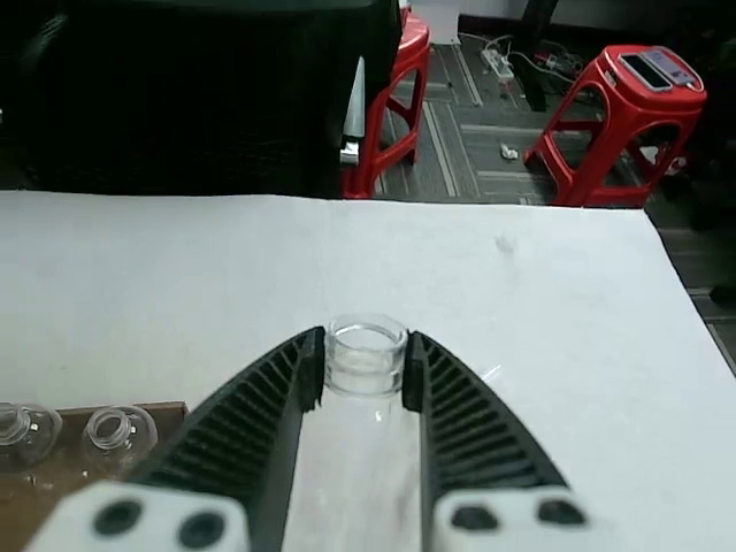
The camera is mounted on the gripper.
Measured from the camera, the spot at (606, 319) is 506 mm away.
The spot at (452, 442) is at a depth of 96 mm.
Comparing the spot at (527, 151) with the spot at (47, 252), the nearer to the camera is the spot at (47, 252).
